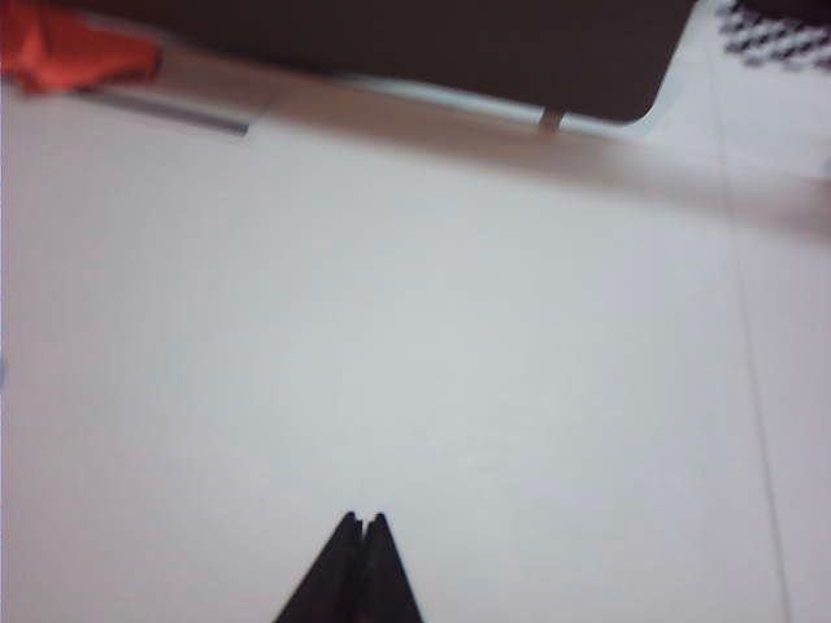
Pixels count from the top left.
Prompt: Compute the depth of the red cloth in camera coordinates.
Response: Approx. 674 mm.

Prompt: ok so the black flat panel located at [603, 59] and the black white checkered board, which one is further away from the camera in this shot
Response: The black white checkered board.

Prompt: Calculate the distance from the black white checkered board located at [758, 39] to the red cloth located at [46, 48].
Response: Approx. 969 mm.

